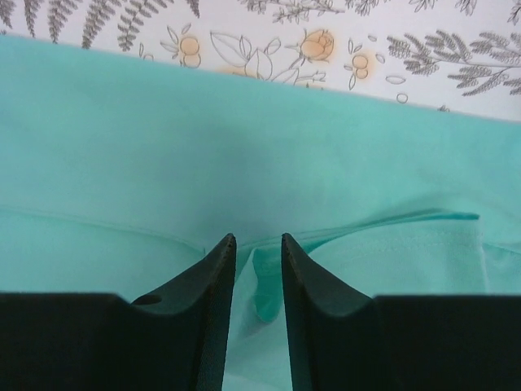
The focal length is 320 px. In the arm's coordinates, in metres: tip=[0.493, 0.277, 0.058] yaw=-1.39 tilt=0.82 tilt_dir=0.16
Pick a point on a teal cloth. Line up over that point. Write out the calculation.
Teal cloth: at (134, 160)
Going straight down, the gripper lands at: (257, 228)
Gap right in the image ≈ -0.071 m
Gap up in the image ≈ 0.039 m
Image right, in the arm's axes = (cos(yaw), sin(yaw)) = (cos(-1.39), sin(-1.39)) = (0.180, -0.984)
Image up, in the arm's axes = (-sin(yaw), cos(yaw)) = (0.984, 0.180)
Move = gap right × image right + gap up × image up = -0.071 × (0.180, -0.984) + 0.039 × (0.984, 0.180) = (0.026, 0.077) m
New position = tip + move = (0.493, 0.277) + (0.026, 0.077) = (0.519, 0.354) m
Distance to move = √(0.026² + 0.077²) = 0.081 m
Lined up before the move (within 0.02 m)? 0.081 ≥ 0.02, so no
